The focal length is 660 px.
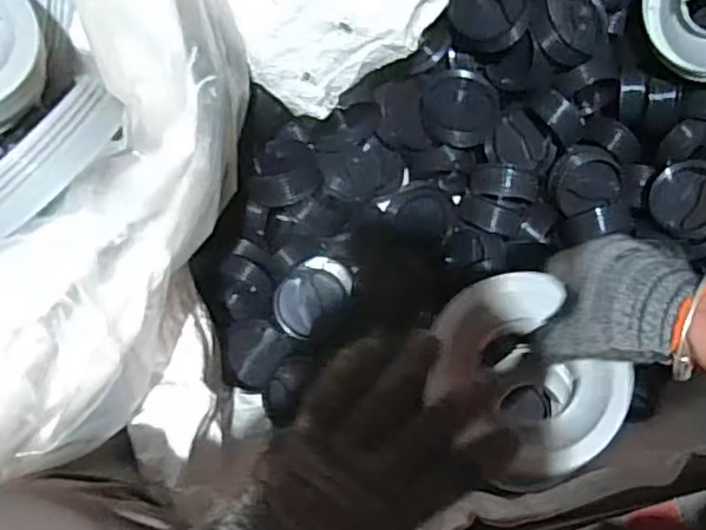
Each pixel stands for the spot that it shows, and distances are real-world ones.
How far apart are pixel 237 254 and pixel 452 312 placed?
290mm

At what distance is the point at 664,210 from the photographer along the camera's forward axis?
0.61 metres

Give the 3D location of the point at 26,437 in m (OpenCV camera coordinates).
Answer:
(-0.205, 0.113, 0.444)

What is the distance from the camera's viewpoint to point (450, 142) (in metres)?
0.64

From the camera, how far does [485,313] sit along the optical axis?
1.407 ft

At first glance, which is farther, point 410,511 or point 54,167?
point 54,167

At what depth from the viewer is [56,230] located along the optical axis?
1.501ft

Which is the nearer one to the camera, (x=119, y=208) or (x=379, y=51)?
(x=119, y=208)

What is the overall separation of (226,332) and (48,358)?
0.655ft

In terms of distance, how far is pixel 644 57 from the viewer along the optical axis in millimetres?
617

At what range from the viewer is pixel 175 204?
1.634 ft

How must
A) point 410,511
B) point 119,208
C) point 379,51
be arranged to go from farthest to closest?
point 379,51
point 119,208
point 410,511

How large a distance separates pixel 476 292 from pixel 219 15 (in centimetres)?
27.2

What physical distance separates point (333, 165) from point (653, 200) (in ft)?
1.01

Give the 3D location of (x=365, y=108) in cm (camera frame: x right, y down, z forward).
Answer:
(1.7, -14.0, 64.2)

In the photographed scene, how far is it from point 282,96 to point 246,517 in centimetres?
36.0

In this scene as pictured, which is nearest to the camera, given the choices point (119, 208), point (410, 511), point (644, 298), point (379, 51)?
point (410, 511)

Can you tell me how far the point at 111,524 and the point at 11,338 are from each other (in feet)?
0.53

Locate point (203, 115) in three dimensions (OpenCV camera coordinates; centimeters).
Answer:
(-9.8, -9.8, 49.5)

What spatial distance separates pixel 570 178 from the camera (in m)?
0.63

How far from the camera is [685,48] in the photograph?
0.58 metres

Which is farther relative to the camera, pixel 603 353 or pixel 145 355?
pixel 145 355

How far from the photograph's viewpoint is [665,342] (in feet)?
1.18
